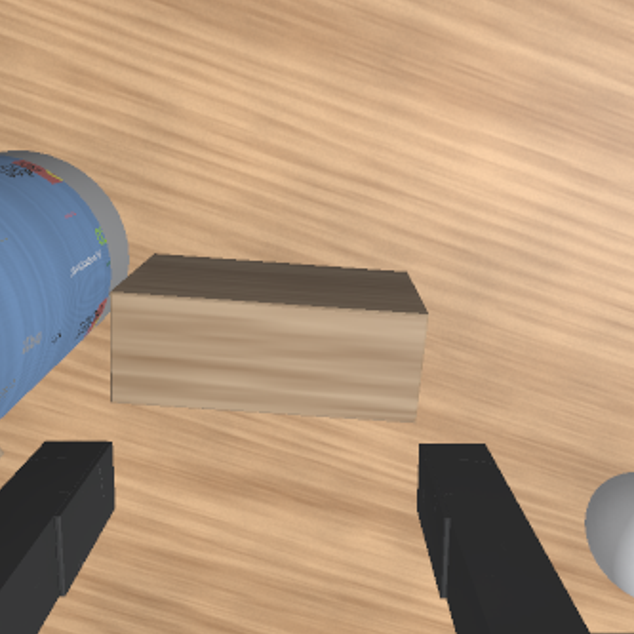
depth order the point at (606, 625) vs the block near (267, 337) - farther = point at (606, 625)
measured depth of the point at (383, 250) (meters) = 0.168
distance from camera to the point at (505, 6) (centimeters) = 14.3
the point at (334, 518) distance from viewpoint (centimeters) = 20.2
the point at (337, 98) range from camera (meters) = 0.153
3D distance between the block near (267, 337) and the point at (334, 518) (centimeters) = 9.0
